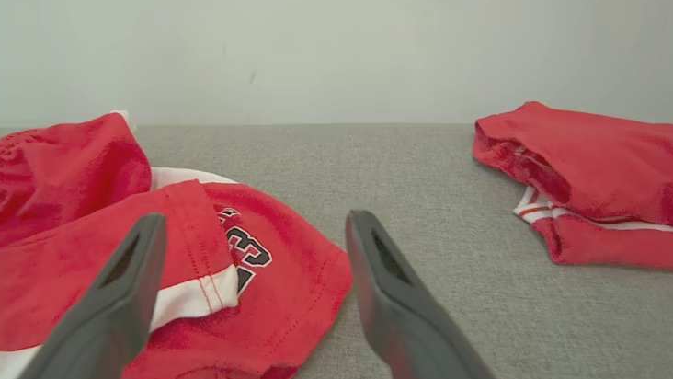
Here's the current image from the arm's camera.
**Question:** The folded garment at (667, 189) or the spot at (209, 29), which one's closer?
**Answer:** folded garment at (667, 189)

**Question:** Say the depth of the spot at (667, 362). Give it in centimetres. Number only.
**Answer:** 20.5

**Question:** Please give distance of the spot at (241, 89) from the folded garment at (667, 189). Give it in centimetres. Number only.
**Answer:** 45.2

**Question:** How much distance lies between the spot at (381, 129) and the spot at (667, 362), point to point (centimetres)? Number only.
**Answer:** 27.0

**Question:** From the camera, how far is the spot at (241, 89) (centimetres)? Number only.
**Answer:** 57.5

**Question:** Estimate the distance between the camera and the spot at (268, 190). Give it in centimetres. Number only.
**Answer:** 30.9

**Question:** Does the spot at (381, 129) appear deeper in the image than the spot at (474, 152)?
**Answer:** Yes

